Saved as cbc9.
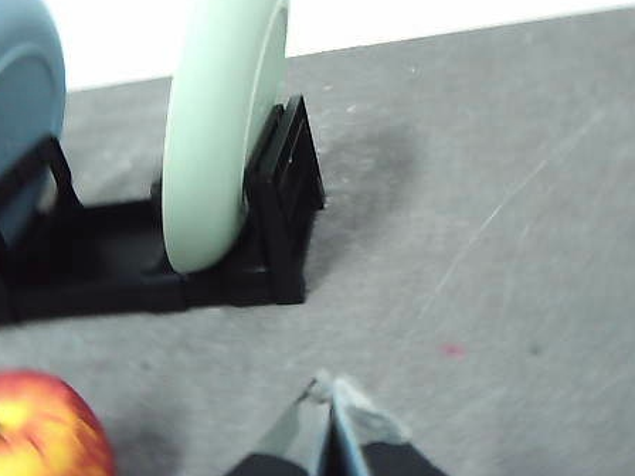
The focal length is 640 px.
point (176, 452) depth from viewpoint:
281 mm
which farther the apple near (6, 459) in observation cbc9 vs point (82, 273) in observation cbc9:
Point (82, 273) in observation cbc9
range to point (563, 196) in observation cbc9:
394 mm
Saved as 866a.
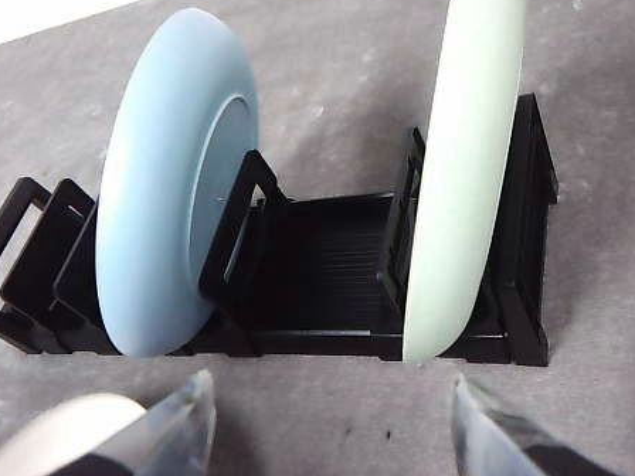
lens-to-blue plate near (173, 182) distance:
295 mm
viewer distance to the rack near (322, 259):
428 mm
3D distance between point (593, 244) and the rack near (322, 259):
168 mm
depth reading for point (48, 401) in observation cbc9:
235 mm
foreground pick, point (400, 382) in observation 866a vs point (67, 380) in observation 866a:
Point (400, 382) in observation 866a
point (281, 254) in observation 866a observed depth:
442 mm
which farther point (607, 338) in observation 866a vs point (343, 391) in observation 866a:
Point (343, 391) in observation 866a
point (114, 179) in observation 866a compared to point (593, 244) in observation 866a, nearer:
Point (114, 179) in observation 866a
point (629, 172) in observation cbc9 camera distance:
402 mm
